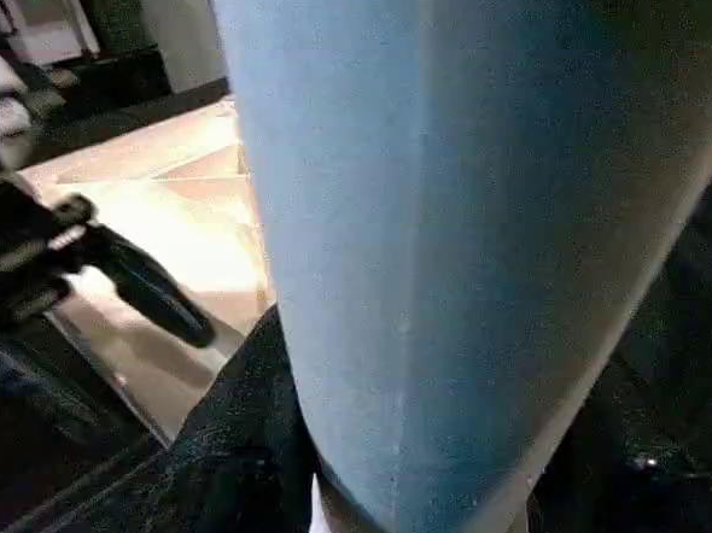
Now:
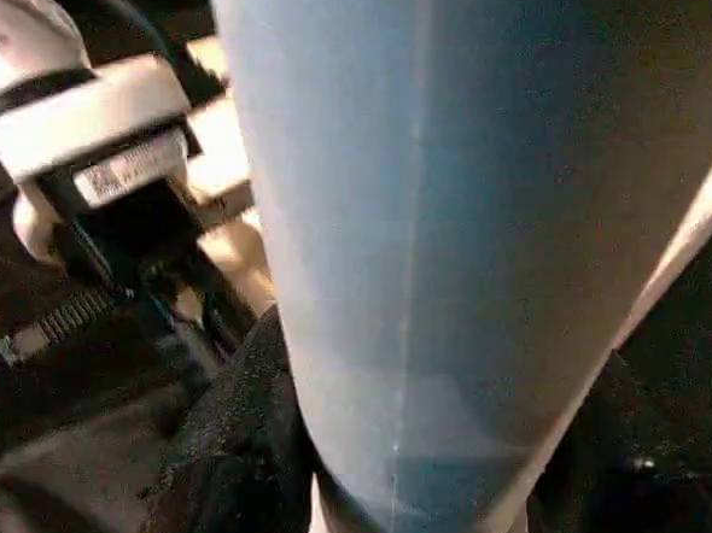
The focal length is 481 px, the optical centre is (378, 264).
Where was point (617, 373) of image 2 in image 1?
on the gripper
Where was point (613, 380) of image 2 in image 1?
on the gripper
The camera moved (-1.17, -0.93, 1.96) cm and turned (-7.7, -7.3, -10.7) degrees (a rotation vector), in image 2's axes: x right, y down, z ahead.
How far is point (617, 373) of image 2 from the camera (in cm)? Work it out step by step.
Match in image 1: it moves with the camera, so can't triangulate
Depth ≈ 8.4 cm
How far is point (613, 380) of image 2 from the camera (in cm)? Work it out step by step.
Match in image 1: it moves with the camera, so can't triangulate
Depth ≈ 8.3 cm
